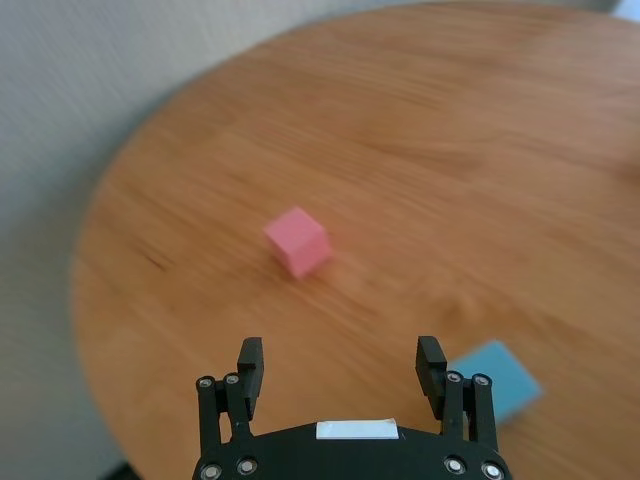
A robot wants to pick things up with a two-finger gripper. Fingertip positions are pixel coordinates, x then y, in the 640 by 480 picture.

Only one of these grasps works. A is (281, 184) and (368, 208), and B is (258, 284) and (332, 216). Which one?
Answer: B

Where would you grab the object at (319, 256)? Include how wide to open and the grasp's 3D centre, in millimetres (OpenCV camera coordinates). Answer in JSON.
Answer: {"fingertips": [[269, 272], [328, 229]], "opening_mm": 53, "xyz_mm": [-11, 5, 280]}

